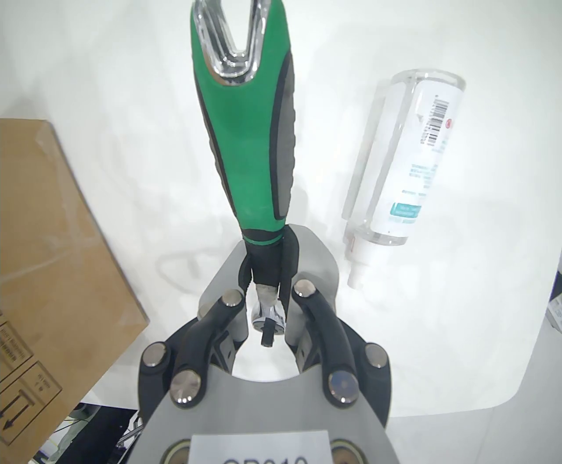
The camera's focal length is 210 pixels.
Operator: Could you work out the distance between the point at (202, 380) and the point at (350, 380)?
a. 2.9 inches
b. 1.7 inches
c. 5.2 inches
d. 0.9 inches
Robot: b
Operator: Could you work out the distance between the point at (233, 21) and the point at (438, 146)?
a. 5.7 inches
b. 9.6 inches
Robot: a
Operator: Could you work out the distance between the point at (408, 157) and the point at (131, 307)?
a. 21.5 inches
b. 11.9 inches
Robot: b
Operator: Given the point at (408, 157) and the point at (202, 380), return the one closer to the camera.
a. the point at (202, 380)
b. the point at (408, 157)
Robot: a
